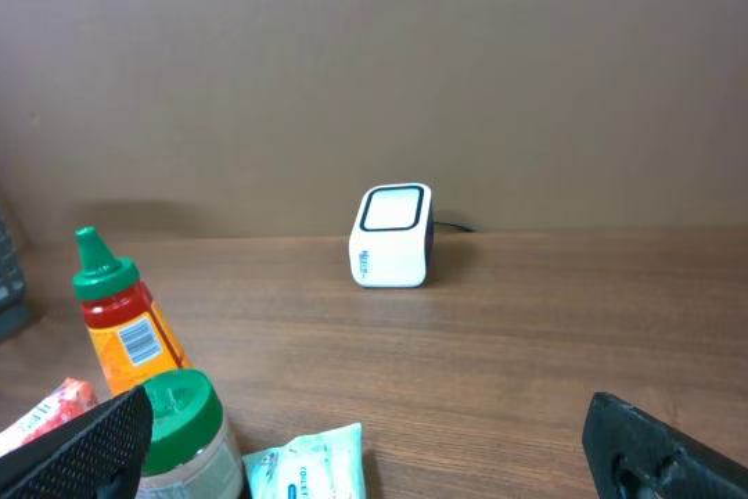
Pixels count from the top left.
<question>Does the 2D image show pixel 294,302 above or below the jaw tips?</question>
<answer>above</answer>
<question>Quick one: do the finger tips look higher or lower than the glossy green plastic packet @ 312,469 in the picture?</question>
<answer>higher</answer>
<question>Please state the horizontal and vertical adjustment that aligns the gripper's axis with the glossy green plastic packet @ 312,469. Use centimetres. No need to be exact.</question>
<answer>left by 3 cm and down by 16 cm</answer>
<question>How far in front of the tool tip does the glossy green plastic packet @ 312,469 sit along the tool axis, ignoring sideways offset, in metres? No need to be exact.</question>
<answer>0.12 m</answer>
